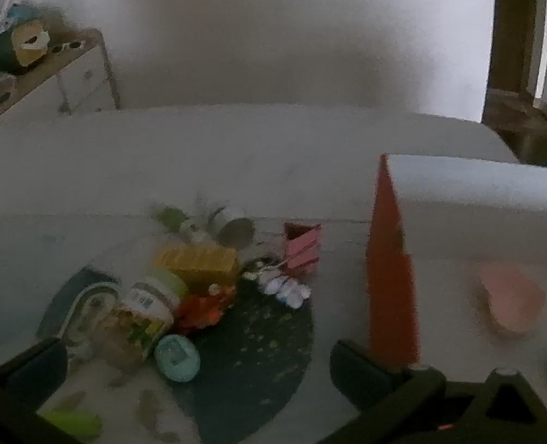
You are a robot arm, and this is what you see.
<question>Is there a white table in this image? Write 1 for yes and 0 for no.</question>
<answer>1</answer>
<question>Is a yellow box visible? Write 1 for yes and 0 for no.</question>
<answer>1</answer>
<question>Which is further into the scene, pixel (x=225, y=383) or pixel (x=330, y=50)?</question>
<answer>pixel (x=330, y=50)</answer>
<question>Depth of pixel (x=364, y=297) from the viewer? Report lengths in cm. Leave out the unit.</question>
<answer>34.5</answer>
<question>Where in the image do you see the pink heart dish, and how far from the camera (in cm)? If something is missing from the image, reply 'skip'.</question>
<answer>(x=510, y=298), 30.3 cm</answer>
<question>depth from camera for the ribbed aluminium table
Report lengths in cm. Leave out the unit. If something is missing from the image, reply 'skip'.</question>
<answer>skip</answer>
